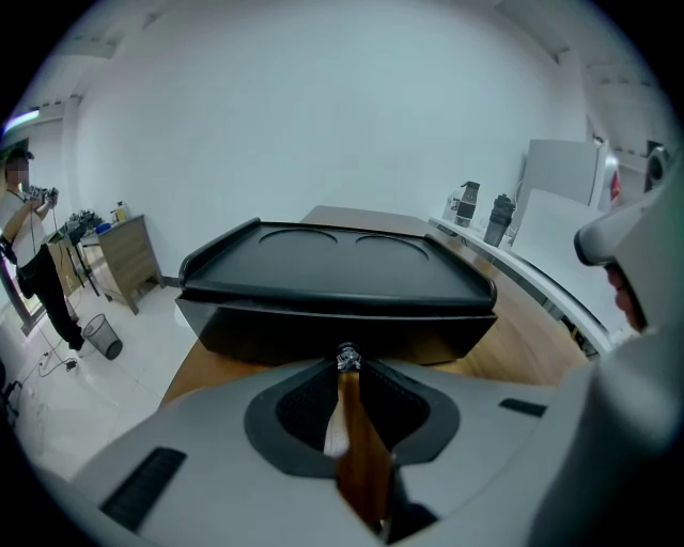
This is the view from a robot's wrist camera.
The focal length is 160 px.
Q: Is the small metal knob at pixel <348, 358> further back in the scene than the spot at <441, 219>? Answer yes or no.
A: no
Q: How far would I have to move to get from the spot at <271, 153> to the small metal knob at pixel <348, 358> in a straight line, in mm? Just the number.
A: 998
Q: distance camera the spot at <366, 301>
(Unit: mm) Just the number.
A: 100
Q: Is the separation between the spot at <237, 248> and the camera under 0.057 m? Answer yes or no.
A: no
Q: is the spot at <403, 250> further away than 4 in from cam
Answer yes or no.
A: yes
